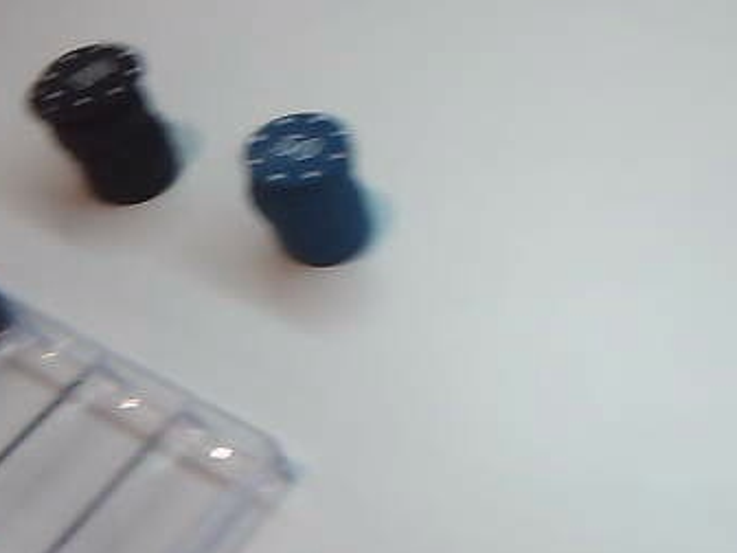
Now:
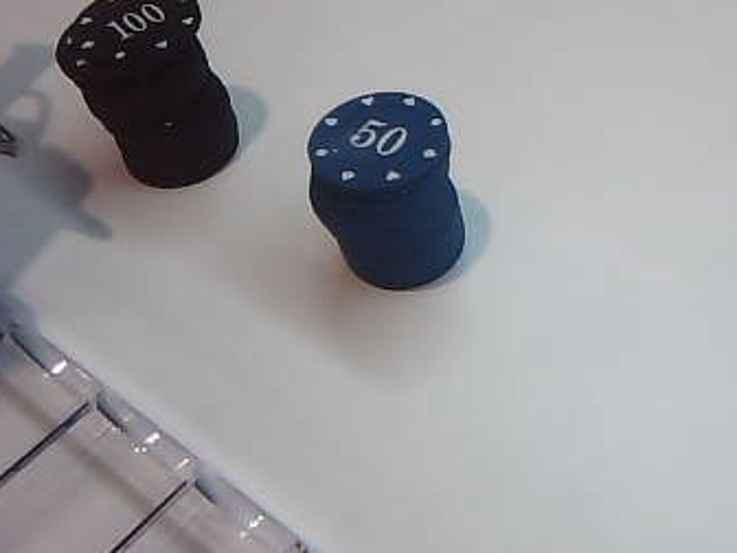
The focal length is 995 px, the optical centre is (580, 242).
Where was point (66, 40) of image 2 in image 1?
[40, 92]
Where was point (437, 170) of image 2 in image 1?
[346, 169]
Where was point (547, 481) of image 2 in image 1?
[451, 390]
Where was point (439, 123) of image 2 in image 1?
[345, 133]
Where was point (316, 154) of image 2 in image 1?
[249, 163]
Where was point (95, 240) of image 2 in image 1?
[75, 248]
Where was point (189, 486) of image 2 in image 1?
[180, 418]
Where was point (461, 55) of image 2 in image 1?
[358, 82]
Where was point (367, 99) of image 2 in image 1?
[286, 119]
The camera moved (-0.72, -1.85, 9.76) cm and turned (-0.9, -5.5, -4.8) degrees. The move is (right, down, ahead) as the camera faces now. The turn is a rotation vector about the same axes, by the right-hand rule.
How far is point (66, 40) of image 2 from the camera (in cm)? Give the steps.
Same point in image 1: (40, 92)
Lens distortion: small
With the camera's turn undone = (40, 92) rotated by (0.9, 5.5, 4.8) degrees = (171, 44)
Parallax in x = 171 − 66 = 105 px
Pixels from centre = 171 − 580 = -409 px
Depth = (focal length × move right − pixels from centre × move ahead) / parallax = (995 × (-0.72) − (-409) × 9.76) / 105 = (-716.4 − (-3991.84)) / 105 = 3275.44 / 105 = 31.2 cm
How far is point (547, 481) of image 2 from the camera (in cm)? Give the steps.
Same point in image 1: (451, 390)
Lens distortion: small
With the camera's turn undone = (451, 390) rotated by (0.9, 5.5, 4.8) degrees = (536, 366)
Parallax in y = 366 − 481 = -115 px
Pixels from centre = 366 − 242 = 124 px
Depth = (focal length × move down − pixels from centre × move ahead) / parallax = (995 × (-1.85) − 124 × 9.76) / (-115) = (-1840.75 − 1210.24) / (-115) = -3050.99 / (-115) = 26.5 cm
